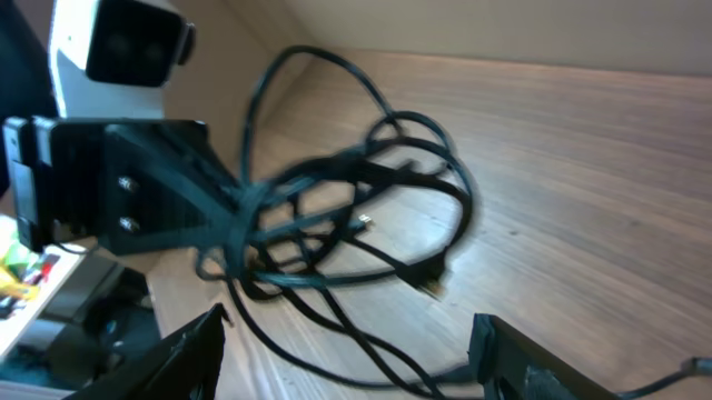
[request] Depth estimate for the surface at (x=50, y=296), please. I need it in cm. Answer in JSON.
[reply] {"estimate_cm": 177.3}
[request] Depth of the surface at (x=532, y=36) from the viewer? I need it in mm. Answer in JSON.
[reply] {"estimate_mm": 492}
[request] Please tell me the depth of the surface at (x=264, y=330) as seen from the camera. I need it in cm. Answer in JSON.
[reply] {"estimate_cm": 59.1}
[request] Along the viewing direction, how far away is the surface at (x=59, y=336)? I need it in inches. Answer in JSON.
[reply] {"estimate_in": 84.1}
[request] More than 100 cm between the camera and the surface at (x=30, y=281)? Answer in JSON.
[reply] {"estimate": true}
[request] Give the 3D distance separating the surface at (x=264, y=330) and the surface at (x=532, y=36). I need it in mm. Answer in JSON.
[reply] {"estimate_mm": 598}
